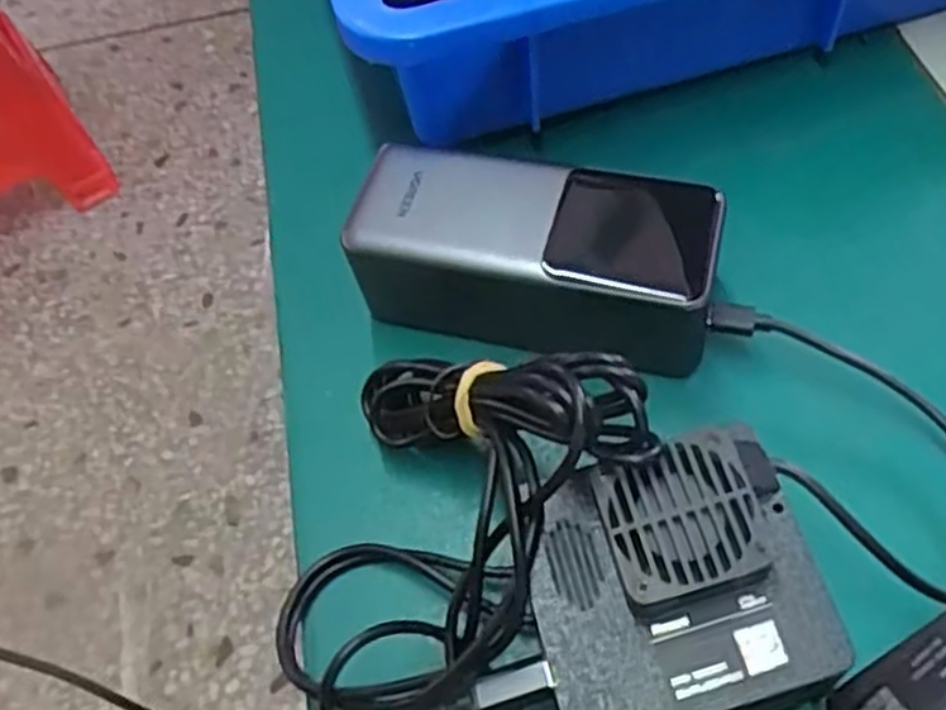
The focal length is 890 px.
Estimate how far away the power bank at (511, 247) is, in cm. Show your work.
Edge pixels: (341, 229), (713, 287)
Actual size ≈ 13.6 cm
Size in the image = sqrt((713 - 341)^2 + (287 - 229)^2) = 376 px
Distance from the camera = focal length * actual size / size in the image = 890 * 13.6 / 376 = 32.2 cm
